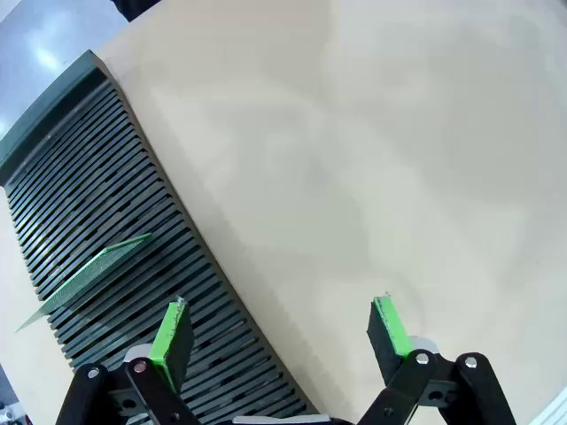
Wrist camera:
sensor-to-black slotted rack seen at x=107, y=177 distance:
9.8 in
the PCB seen at x=93, y=270 camera distance:
9.1 in
pixel x=191, y=158 camera range:
10.5 in
pixel x=67, y=259 depth:
9.7 in
distance from the PCB seen at x=93, y=270 to pixel x=67, y=259:
1.6 in
estimated depth of pixel x=527, y=34:
9.7 in
